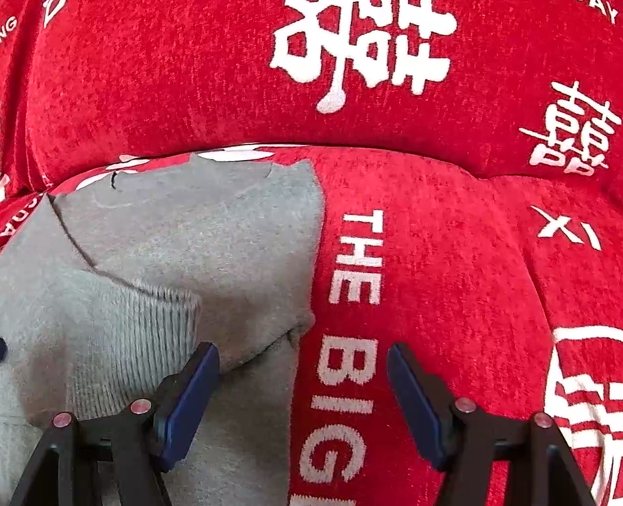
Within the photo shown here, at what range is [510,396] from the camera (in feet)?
0.456

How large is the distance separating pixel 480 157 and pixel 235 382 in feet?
1.239

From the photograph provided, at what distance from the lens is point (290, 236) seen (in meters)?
0.214

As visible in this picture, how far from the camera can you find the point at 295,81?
0.895ft

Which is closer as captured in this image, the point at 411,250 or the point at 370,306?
the point at 370,306

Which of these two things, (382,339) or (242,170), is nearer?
(382,339)

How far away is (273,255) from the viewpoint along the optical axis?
0.202m

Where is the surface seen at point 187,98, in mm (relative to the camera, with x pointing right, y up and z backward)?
(-143, 184, -288)

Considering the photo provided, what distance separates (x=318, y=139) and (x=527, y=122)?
0.279m

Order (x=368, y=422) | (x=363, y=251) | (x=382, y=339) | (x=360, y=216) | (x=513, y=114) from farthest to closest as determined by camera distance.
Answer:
(x=513, y=114)
(x=360, y=216)
(x=363, y=251)
(x=382, y=339)
(x=368, y=422)

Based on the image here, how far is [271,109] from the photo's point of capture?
30.2 cm

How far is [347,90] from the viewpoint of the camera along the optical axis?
276mm

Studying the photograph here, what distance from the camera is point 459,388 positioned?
0.475 feet

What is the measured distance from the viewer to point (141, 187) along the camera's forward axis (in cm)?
29.7

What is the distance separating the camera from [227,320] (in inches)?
6.55

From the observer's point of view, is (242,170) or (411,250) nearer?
(411,250)

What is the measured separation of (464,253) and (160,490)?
0.819 feet

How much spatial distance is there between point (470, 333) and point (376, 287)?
0.241ft

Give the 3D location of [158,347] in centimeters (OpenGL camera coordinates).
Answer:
(-8.4, -5.1, -14.0)

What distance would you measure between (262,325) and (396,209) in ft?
0.543

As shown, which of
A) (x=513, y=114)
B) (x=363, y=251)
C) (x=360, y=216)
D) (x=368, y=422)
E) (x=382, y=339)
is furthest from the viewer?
(x=513, y=114)

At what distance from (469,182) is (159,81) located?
1.276 feet

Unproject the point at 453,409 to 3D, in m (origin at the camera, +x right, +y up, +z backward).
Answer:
(0.042, -0.044, -0.069)
